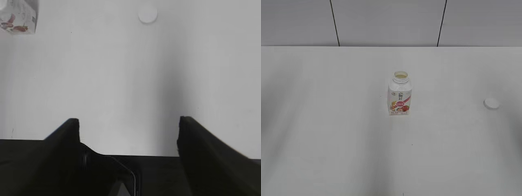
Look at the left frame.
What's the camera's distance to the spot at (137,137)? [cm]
38.3 cm

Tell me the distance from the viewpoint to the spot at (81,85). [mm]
402 mm

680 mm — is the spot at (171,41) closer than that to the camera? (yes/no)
yes

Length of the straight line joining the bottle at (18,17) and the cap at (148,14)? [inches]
9.6 in

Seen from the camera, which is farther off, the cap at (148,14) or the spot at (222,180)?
the cap at (148,14)

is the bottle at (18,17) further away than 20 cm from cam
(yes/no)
yes

